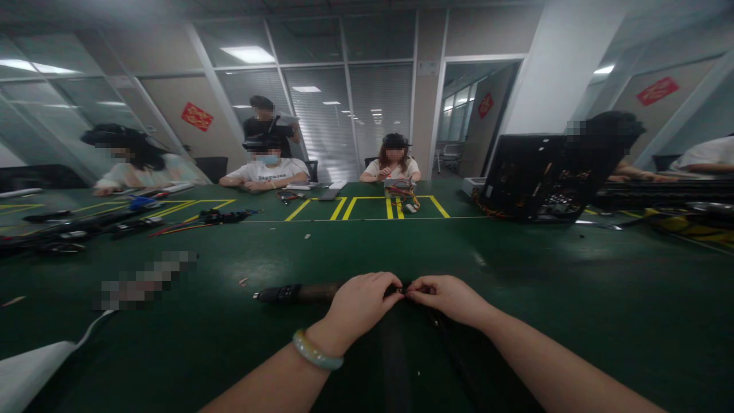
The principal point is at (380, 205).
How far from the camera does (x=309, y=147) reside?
13.816ft

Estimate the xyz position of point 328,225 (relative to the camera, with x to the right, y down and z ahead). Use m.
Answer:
(-0.184, 0.094, 0.630)

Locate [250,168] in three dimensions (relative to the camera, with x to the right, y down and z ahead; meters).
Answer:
(-0.940, -0.359, 1.287)

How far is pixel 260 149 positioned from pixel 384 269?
1.390m

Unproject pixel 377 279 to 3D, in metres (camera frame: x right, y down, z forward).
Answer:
(-0.005, 0.164, 0.296)

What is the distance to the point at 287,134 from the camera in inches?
81.13

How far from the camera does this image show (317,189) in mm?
1046

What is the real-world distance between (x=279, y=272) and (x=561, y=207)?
871mm

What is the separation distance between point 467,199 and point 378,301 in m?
0.706

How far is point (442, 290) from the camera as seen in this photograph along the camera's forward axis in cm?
29.4

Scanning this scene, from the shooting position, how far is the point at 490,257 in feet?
1.441

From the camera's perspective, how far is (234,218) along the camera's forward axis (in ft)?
2.279

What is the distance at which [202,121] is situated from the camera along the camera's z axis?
9.024 ft

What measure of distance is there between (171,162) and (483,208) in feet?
6.978

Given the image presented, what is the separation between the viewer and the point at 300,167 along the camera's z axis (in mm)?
1256

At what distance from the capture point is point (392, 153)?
1265 millimetres

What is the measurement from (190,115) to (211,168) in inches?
85.99
